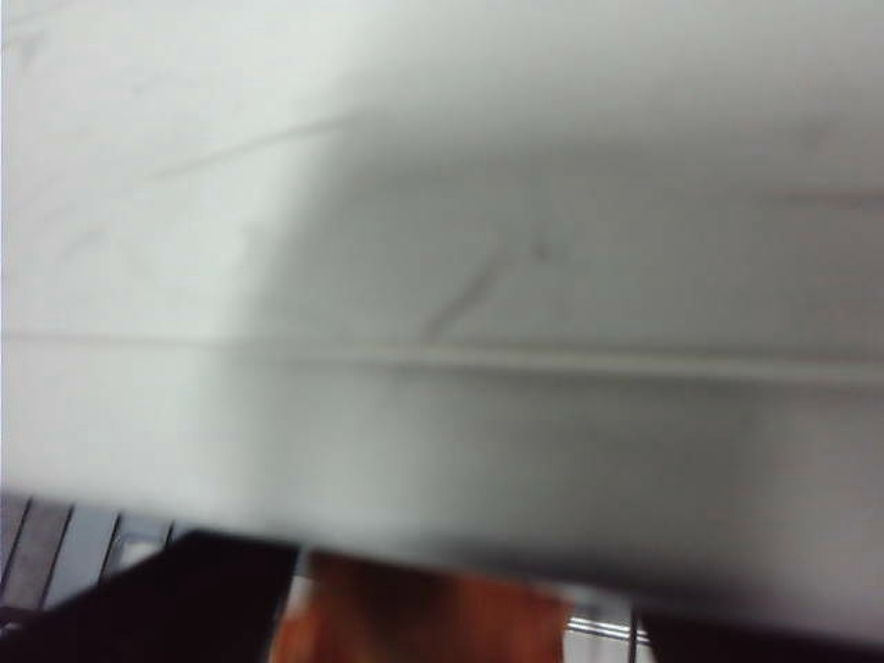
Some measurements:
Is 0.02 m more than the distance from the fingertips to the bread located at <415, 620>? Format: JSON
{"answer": false}

